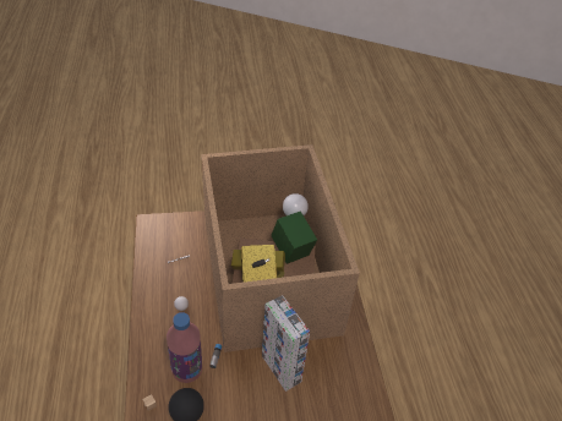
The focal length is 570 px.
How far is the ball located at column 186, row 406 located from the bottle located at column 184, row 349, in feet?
0.3 ft
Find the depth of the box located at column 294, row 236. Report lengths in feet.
4.0 ft
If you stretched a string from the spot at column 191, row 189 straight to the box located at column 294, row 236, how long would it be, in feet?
5.2 ft
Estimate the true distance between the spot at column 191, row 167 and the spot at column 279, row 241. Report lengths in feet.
5.5 ft
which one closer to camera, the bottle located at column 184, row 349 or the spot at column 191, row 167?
the bottle located at column 184, row 349
